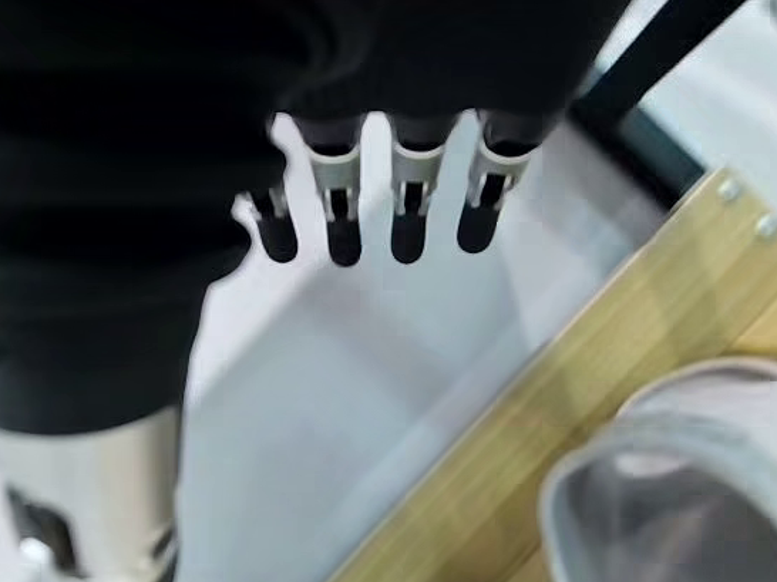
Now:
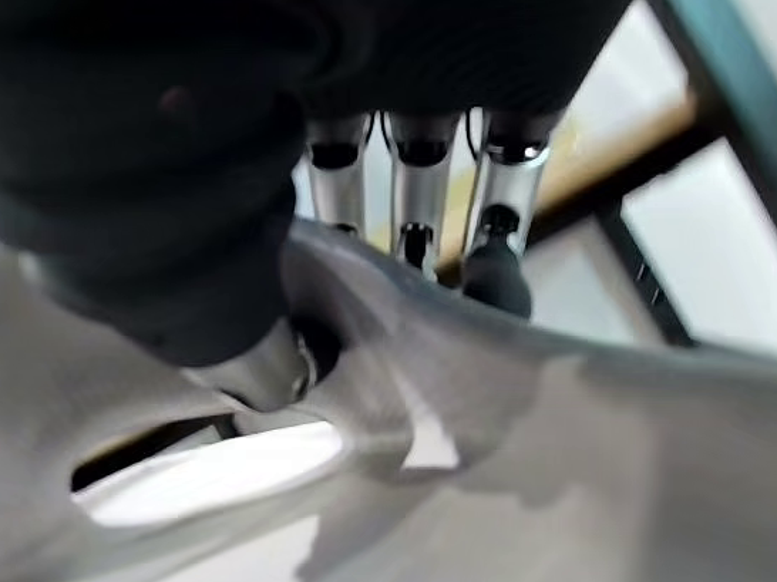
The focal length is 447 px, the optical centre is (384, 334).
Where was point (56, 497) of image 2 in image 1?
out of view
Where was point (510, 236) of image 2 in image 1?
moved
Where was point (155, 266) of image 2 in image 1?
on the gripper
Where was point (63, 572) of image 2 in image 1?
out of view
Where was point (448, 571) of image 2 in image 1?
out of view
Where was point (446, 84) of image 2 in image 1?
on the gripper
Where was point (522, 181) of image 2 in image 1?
moved
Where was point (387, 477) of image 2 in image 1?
out of view
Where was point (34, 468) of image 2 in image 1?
out of view
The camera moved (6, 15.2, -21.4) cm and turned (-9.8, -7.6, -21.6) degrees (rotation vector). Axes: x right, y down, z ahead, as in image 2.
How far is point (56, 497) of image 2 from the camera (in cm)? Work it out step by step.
In image 1: out of view, so can't triangulate
Depth by eye ≈ 11.0 cm
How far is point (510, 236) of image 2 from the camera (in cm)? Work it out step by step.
In image 1: it moved, so can't triangulate
Depth by eye ≈ 12.4 cm
